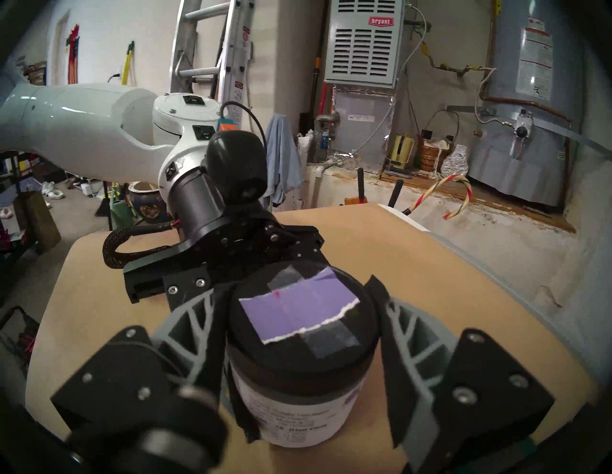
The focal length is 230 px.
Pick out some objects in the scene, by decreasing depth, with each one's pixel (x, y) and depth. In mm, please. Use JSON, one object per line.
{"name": "dark ceramic pot", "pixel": [145, 198], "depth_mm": 1623}
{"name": "wicker basket", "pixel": [428, 153], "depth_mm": 1319}
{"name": "blue towel", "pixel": [284, 175], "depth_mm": 1119}
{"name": "aluminum ladder", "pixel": [230, 70], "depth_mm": 940}

